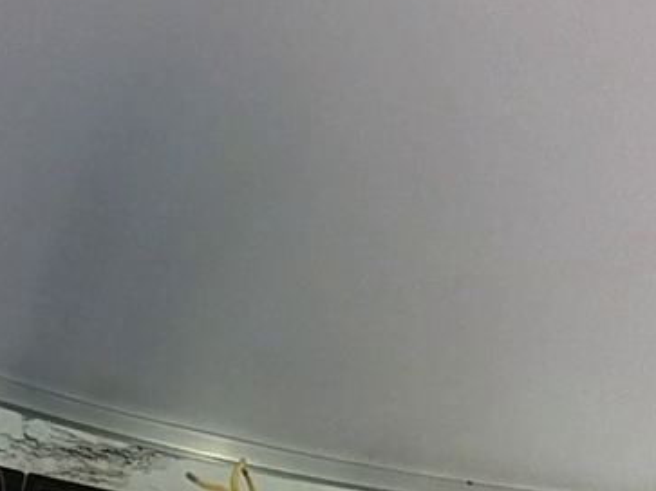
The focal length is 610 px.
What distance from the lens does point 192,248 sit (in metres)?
0.373

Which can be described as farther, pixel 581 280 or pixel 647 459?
pixel 647 459

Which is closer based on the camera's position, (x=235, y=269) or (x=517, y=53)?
(x=517, y=53)

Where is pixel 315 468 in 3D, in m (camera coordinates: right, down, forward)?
(-0.009, 0.191, 0.499)

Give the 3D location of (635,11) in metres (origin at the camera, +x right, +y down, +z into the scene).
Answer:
(0.164, -0.123, 0.281)

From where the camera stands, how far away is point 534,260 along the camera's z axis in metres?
0.384

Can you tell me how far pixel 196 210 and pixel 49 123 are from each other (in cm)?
10.1

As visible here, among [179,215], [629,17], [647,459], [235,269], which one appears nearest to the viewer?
[629,17]

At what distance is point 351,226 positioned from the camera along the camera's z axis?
0.366 meters

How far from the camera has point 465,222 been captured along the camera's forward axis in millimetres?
365

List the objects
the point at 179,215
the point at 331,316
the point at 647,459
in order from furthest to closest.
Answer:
the point at 647,459, the point at 331,316, the point at 179,215

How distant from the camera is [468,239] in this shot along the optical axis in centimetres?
37.2

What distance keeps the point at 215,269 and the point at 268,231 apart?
4.6 centimetres

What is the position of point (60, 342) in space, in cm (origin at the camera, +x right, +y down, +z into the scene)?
(-20.2, 7.3, 42.6)

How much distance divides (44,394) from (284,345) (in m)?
0.208

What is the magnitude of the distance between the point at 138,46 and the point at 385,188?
15.8 centimetres

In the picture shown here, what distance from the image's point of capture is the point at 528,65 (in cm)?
30.2

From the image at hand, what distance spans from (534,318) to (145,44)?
12.25 inches

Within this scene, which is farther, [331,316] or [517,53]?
[331,316]

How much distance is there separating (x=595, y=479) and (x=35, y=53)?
62.2 centimetres

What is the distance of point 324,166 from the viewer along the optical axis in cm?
34.0

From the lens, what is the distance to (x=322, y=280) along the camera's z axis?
39.2cm

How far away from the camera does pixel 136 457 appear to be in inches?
17.36
